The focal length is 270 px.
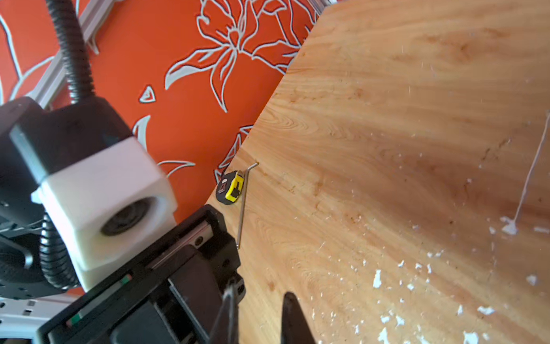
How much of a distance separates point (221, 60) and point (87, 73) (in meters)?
0.614

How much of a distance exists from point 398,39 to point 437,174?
27.1 cm

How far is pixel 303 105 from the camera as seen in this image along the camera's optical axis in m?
0.601

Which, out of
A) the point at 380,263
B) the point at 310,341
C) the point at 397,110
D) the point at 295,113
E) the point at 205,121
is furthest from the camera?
the point at 205,121

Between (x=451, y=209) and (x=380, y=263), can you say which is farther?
(x=380, y=263)

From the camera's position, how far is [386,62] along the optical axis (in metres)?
0.478

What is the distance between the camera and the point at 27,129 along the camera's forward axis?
0.259 ft

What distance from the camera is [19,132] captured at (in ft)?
0.258

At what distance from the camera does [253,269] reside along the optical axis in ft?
1.598

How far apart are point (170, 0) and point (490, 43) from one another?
60.8cm

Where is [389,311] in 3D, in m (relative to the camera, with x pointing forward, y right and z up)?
(0.312, 0.126, -0.144)

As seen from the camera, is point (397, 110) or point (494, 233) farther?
point (397, 110)

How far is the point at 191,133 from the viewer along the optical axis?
0.691 m

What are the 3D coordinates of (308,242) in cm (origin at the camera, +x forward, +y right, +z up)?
(42.8, 5.1, -10.2)

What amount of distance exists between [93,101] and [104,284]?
8.7 centimetres

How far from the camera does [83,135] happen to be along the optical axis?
0.083 meters

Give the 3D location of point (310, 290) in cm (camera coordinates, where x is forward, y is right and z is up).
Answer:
(39.0, 4.9, -15.5)

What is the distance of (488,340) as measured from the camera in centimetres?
25.1

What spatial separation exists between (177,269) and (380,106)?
408mm

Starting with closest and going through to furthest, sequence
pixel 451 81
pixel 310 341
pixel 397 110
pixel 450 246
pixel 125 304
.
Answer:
pixel 310 341 < pixel 125 304 < pixel 450 246 < pixel 451 81 < pixel 397 110

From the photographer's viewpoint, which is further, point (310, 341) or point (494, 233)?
point (494, 233)

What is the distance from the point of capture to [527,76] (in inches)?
12.41

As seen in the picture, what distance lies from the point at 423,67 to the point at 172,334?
0.463 meters
